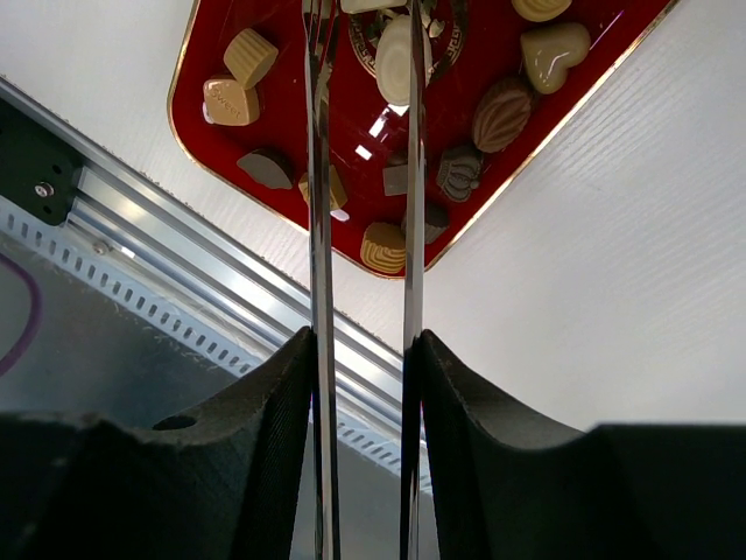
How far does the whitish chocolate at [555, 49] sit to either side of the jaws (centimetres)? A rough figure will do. 8 cm right to line up with the whitish chocolate at [555, 49].
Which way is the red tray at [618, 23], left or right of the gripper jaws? Right.
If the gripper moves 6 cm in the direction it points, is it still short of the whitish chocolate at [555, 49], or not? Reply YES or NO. YES.
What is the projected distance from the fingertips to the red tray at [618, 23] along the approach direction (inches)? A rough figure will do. It's 5 in.
